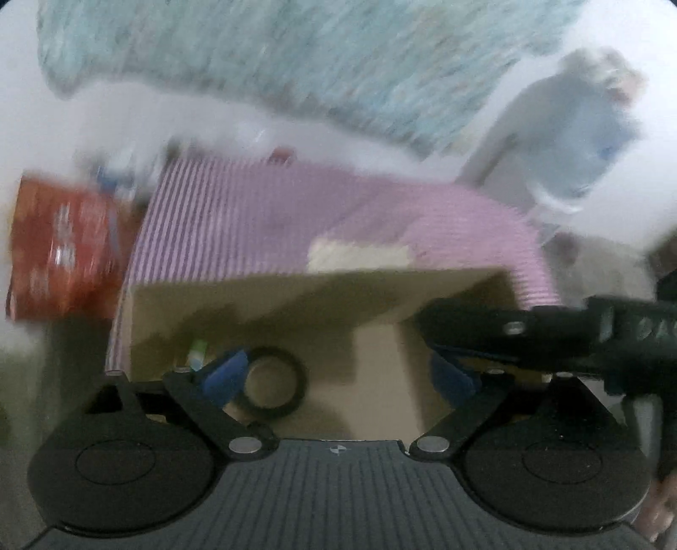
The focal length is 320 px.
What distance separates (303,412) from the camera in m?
0.25

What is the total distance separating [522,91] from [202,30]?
2.777 ft

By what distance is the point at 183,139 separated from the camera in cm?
75.2

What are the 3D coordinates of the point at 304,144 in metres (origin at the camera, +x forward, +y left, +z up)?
(0.839, 0.098, 0.378)

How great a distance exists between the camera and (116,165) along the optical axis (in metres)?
0.68

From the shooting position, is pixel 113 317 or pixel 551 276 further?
pixel 551 276

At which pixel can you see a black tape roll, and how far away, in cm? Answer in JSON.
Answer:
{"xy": [301, 383], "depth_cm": 25.0}

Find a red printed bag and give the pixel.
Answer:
[63,254]

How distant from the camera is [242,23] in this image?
0.49m

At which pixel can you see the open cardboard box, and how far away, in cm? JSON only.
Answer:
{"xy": [296, 305], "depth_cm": 23.1}

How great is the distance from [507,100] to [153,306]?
3.190ft

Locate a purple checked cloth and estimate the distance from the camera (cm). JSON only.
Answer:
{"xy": [254, 220], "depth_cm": 33.4}

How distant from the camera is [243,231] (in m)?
0.32

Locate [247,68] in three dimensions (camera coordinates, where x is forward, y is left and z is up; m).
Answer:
(0.595, 0.213, 0.485)

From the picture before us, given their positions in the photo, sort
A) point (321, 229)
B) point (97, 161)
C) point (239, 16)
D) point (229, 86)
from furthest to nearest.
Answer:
point (97, 161) > point (229, 86) > point (239, 16) > point (321, 229)

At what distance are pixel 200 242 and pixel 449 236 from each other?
0.980ft

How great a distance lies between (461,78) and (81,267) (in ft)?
3.17

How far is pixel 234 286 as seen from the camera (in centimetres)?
19.3

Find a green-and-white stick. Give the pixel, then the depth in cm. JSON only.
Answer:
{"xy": [196, 353], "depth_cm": 23.9}

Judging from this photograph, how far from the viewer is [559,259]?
1.18 m

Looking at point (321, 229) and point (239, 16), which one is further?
point (239, 16)

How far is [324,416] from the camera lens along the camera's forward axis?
9.89 inches
